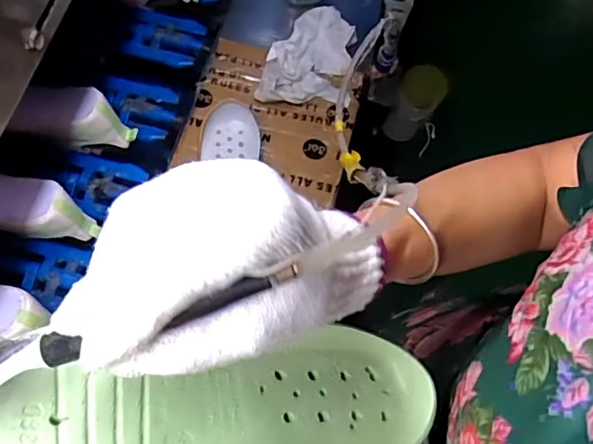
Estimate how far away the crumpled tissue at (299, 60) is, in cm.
77.7
